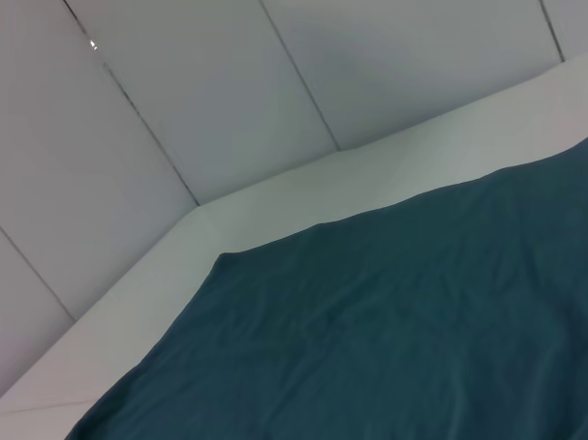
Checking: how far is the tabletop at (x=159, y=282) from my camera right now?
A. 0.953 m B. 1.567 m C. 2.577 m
A.
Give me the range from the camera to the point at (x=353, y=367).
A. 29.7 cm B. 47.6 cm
B.
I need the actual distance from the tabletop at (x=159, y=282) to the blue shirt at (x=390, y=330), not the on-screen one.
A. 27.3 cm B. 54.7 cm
B.
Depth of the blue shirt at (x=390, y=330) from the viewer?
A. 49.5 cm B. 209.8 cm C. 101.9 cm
A.
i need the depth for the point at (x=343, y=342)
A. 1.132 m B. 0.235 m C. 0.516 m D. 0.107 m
C.
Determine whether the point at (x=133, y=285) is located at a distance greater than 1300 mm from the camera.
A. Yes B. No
B.
